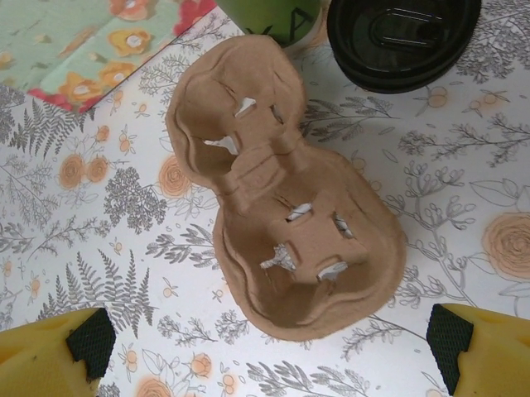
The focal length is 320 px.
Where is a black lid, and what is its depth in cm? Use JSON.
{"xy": [401, 38], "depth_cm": 21.4}
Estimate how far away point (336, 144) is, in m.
0.241
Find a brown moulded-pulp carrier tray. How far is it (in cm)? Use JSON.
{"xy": [281, 215], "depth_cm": 23.7}
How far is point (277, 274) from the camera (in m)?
0.224
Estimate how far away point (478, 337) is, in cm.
7.4
